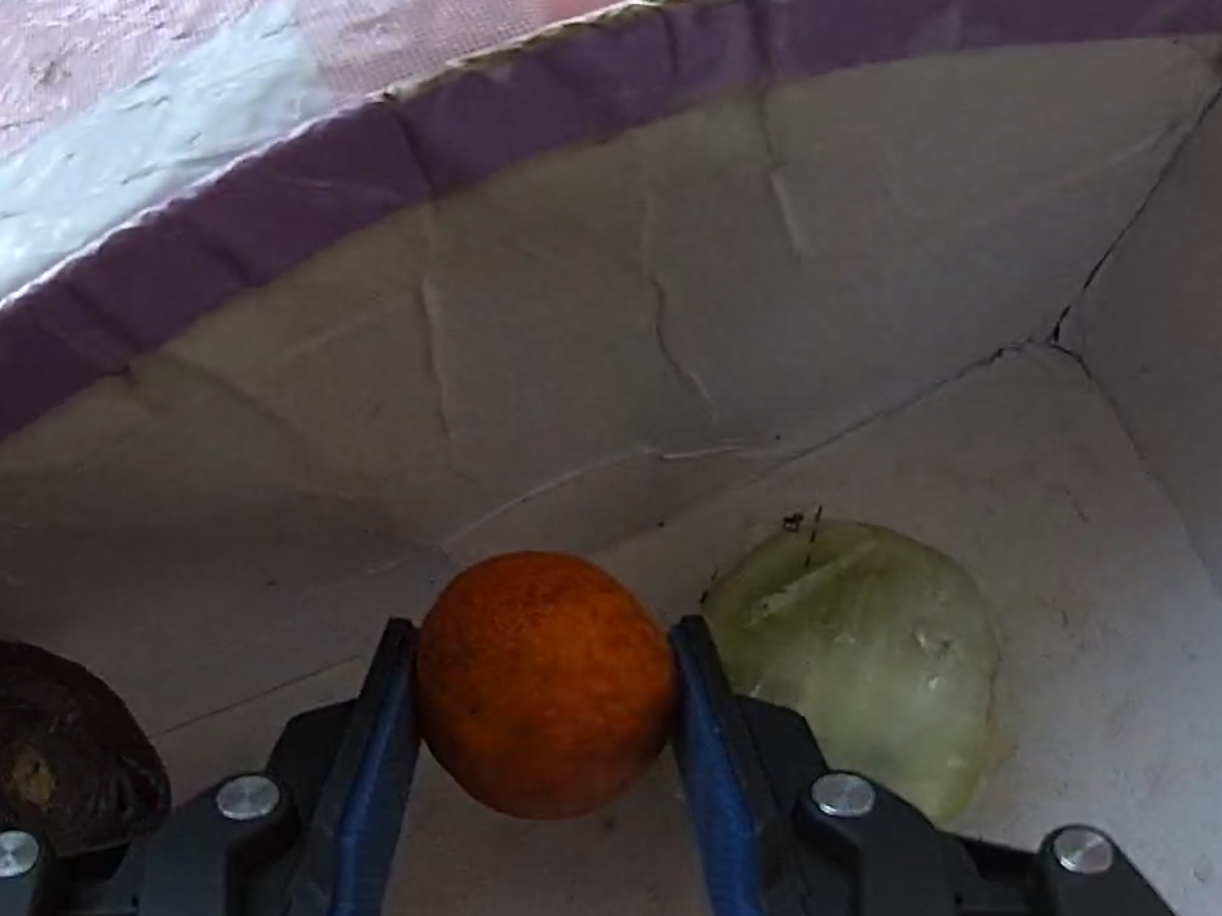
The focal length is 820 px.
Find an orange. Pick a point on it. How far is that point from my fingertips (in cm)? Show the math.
Where the fingertips would meet: at (556, 668), depth ~ 12.9 cm
Orange: at (541, 668), depth ~ 9.9 cm
Forward = object depth - fingertip depth = 9.9 - 12.9 = -3.0 cm
Right of the fingertips ~ -0.2 cm
Down from the fingertips ~ -0.9 cm
Distance = sqrt(forward**2 + right**2 + down**2) = sqrt((-3.0)**2 + (-0.2)**2 + (-0.9)**2) = 3.1 cm
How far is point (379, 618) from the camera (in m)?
0.153
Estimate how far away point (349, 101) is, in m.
0.075
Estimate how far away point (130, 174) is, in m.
0.076
